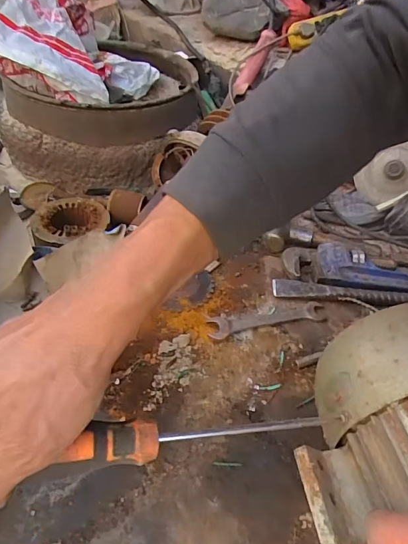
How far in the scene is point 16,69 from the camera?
0.754 meters

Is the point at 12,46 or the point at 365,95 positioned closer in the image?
the point at 365,95

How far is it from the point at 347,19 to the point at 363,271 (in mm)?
468

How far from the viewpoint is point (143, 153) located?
2.571ft

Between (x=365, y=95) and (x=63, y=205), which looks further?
(x=63, y=205)

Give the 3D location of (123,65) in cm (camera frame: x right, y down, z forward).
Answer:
(-17.3, -44.7, 86.6)

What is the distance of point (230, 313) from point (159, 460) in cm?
22.3

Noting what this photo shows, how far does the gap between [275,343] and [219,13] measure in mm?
948

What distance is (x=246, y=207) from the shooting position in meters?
0.233

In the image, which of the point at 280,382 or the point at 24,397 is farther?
the point at 280,382

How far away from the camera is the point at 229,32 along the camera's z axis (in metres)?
1.081

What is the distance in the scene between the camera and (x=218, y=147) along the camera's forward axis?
0.771 ft

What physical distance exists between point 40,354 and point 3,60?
0.744 metres

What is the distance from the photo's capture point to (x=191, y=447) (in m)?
0.446

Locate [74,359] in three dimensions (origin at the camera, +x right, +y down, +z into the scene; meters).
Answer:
(-0.064, 0.043, 0.204)

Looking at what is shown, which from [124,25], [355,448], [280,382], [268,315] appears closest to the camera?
[355,448]

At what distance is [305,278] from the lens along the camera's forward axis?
64.7 centimetres

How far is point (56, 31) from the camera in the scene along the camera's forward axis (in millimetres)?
763

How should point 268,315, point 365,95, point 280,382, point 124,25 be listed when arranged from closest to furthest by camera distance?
point 365,95 < point 280,382 < point 268,315 < point 124,25

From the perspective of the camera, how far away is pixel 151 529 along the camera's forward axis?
1.281 ft

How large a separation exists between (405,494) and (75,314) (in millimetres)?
246

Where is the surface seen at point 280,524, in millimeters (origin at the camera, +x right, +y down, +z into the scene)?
(75, 244, 399)

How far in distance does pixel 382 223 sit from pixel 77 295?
0.664m
